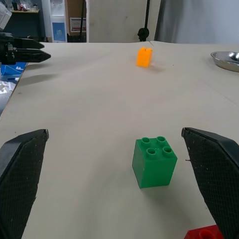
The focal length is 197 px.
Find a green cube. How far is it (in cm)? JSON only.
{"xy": [154, 161], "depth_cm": 17.8}
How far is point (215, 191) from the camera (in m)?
0.074
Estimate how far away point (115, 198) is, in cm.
18.7
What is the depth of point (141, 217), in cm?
17.2
